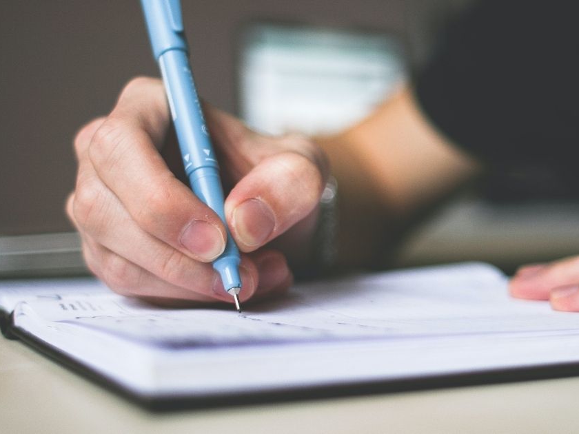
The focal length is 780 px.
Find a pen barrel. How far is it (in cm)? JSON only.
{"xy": [197, 149], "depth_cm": 26.0}
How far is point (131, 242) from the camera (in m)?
0.259
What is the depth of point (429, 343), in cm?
19.6
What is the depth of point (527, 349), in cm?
20.6
